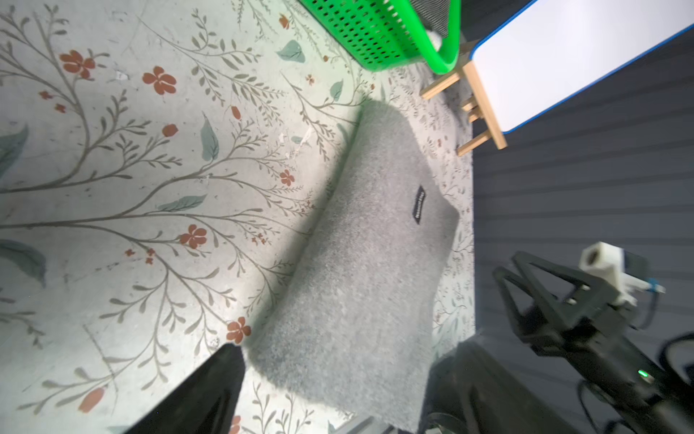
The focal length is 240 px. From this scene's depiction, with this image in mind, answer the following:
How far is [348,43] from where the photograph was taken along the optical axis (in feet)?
0.879

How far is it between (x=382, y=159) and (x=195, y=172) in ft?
0.564

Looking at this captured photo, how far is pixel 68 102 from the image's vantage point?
0.126 m

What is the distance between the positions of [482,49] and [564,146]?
35.8cm

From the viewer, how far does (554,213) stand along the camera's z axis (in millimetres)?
548

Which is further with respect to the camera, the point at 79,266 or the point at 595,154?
the point at 595,154

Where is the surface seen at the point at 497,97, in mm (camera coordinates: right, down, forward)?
(262, -192, 422)

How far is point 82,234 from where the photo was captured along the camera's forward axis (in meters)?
0.128

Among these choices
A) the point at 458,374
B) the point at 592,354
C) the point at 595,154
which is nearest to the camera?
the point at 458,374

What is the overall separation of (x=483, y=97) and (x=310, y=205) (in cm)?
35.6

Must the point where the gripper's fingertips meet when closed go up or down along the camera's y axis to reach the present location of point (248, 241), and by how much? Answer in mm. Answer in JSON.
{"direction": "up", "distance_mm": 31}

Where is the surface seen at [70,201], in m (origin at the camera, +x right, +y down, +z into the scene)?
(-0.143, -0.007, 0.125)

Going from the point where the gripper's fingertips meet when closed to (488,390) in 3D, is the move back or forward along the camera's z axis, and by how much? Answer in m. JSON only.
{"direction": "back", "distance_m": 0.023}

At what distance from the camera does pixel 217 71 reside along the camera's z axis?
0.594ft

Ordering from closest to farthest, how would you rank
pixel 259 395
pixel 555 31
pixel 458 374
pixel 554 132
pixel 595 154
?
pixel 458 374 < pixel 259 395 < pixel 555 31 < pixel 595 154 < pixel 554 132

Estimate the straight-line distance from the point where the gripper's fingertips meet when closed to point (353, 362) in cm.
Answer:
13.7

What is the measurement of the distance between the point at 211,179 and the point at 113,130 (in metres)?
0.055

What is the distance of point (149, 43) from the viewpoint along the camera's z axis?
5.97 inches

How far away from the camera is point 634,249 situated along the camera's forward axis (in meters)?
0.461

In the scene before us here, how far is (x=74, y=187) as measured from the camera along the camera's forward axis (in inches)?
4.98

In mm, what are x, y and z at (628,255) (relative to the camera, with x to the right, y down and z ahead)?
(315, 41, 271)

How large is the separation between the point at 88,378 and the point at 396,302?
234 millimetres

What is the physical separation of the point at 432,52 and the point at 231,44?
0.177 meters

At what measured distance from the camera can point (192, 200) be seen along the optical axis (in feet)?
0.542

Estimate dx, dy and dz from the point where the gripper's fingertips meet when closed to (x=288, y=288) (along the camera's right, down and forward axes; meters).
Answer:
(-0.048, 0.005, 0.105)

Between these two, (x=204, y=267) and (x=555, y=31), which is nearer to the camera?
(x=204, y=267)
